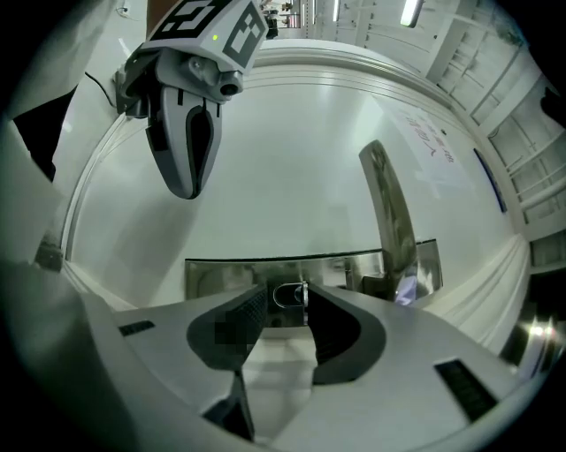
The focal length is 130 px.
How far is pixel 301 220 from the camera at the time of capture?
0.478ft

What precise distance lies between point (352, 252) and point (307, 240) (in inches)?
1.97

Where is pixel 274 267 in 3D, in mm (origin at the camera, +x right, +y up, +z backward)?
(-10, -44, -124)

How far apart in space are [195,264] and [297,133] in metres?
0.23

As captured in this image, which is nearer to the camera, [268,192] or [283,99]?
[268,192]

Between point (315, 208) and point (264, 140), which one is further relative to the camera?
point (264, 140)

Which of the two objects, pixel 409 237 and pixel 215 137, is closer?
pixel 409 237

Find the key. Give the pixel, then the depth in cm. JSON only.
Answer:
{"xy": [287, 297], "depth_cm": 12.3}

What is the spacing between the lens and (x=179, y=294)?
12.2cm

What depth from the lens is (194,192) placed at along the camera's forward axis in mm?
111

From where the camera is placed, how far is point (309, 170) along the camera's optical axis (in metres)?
0.17

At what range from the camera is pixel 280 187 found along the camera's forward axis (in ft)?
0.52

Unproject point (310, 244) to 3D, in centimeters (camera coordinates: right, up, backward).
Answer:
(2.7, -2.5, -13.6)

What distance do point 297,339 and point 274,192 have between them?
6.13 inches

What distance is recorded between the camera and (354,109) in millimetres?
208

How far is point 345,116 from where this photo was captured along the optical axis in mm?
200

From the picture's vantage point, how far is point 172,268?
133mm

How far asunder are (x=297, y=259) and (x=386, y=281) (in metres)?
0.08
